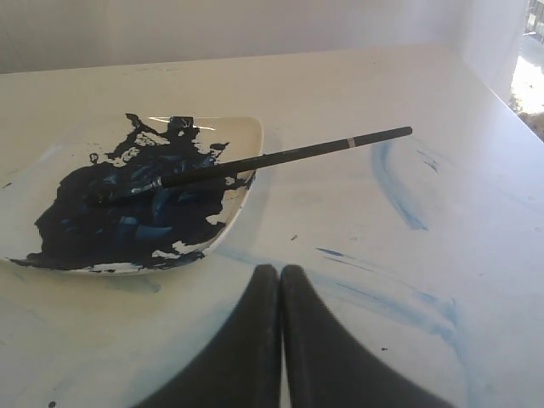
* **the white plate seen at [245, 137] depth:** 18.5 inches
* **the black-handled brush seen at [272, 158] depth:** 15.6 inches
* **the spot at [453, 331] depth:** 10.8 inches
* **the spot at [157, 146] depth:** 19.0 inches
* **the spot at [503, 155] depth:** 16.9 inches
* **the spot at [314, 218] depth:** 14.7 inches
